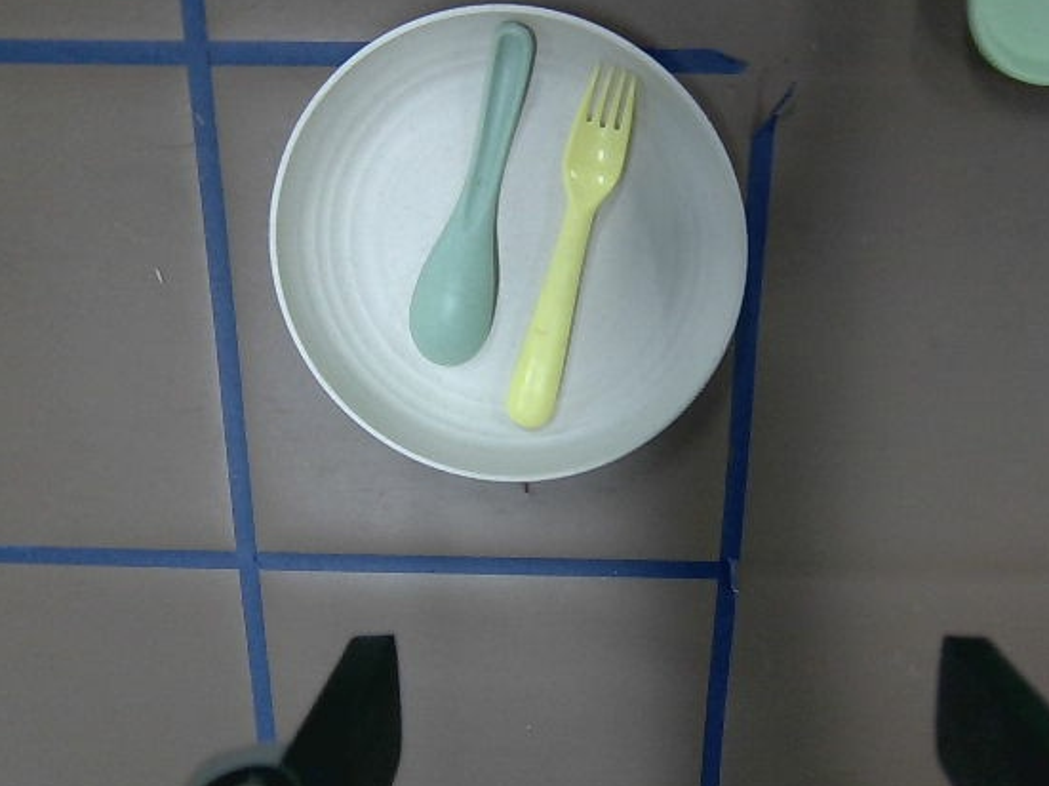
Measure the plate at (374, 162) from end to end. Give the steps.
True size ≈ 20.8 cm
Opposite edges: (508, 6), (508, 480)
Size in the image = 480 - 6 = 474 px
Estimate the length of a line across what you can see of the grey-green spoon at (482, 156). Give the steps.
True size ≈ 14.9 cm
Opposite edges: (441, 362), (509, 22)
Size in the image = √((509 - 441)² + (362 - 22)²) = 347 px
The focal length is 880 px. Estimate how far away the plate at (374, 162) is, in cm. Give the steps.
Distance = focal length · true size / size in the image = 880 · 20.8 / 474 = 38.6 cm
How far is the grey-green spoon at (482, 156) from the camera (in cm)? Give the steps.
Distance = focal length · true size / size in the image = 880 · 14.9 / 347 = 37.8 cm
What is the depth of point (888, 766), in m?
0.465
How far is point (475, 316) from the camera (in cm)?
39.7
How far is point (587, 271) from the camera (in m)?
0.392
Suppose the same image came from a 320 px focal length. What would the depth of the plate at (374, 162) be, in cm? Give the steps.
Distance = focal length · true size / size in the image = 320 · 20.8 / 474 = 14.0 cm
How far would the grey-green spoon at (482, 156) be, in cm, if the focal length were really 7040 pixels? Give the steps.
Distance = focal length · true size / size in the image = 7040 · 14.9 / 347 = 302.3 cm
